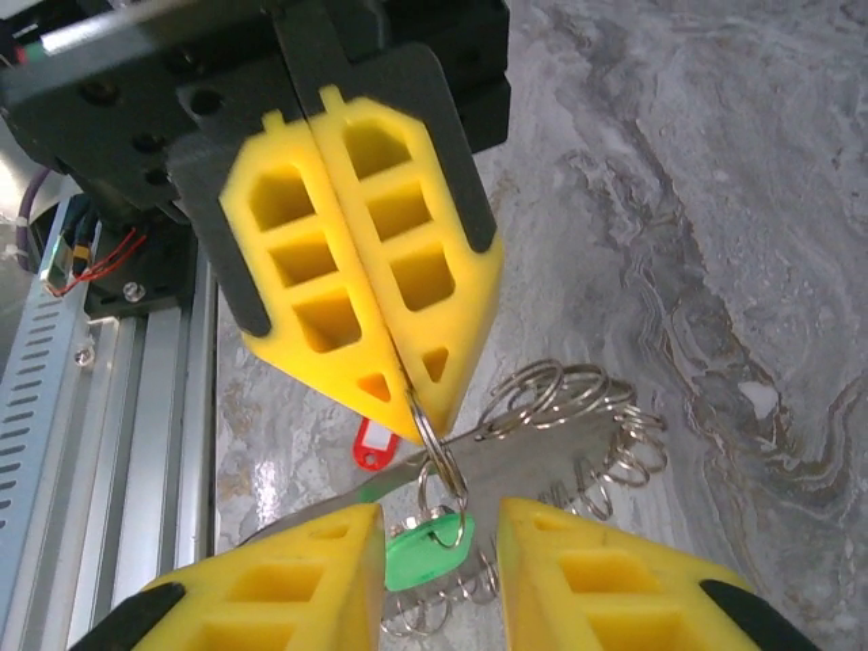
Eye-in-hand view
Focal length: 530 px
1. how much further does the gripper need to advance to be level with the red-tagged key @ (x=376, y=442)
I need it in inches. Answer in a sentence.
Moving straight along its axis, the tool tip reaches the level of the red-tagged key @ (x=376, y=442) after 6.2 in.
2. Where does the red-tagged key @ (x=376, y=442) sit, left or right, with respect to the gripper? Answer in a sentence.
Relative to my fingers, the red-tagged key @ (x=376, y=442) is on my left.
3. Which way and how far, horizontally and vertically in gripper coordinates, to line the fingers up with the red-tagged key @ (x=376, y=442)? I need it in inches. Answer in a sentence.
In gripper coordinates, pointing the fingers straight at the red-tagged key @ (x=376, y=442) calls for a shift of 1.3 in left and 4.1 in down.
